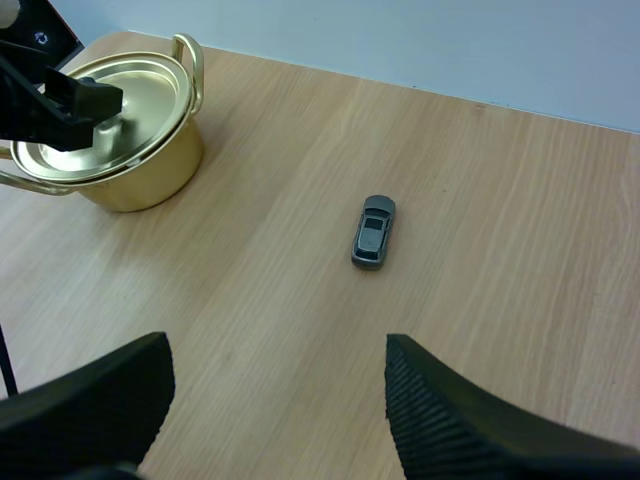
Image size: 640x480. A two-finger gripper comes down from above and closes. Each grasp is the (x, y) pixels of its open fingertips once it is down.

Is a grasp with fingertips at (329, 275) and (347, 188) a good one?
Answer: No

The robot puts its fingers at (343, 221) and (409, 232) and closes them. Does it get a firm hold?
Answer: Yes

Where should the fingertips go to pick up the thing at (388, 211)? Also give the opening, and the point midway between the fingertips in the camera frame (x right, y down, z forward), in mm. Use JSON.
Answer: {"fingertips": [[347, 230], [402, 238]], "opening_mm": 47, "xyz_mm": [44, -8, 326]}

